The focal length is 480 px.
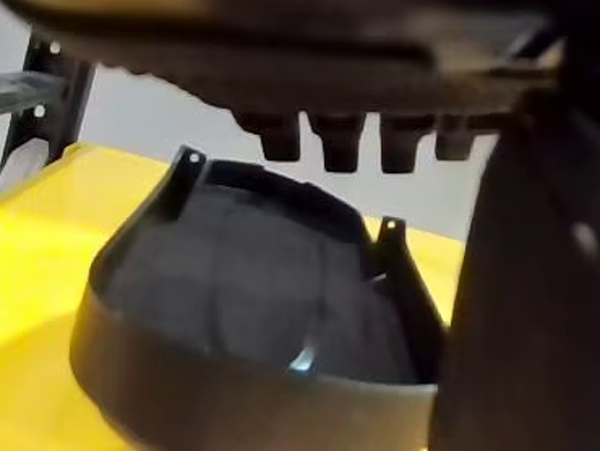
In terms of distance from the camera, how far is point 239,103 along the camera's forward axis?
3.02 inches

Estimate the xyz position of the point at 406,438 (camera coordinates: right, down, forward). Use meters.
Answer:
(0.033, 0.066, 0.153)

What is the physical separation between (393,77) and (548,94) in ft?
0.061

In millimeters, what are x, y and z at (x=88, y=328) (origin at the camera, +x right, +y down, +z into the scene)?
(-64, 31, 159)

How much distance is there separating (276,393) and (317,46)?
11.3 cm

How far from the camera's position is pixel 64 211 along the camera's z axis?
32.4 cm

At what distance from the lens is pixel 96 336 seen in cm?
15.6

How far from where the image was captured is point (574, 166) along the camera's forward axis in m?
0.045

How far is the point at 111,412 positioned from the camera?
0.153 m

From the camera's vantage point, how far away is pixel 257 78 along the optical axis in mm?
64

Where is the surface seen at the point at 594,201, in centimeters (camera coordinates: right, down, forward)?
(2.8, -0.2, 4.3)

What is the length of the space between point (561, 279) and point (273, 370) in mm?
105

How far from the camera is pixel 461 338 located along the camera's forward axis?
65mm

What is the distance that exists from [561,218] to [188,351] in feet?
0.384

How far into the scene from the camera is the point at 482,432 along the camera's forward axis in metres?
0.061

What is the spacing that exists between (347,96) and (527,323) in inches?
1.46

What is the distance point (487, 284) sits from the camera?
0.192ft
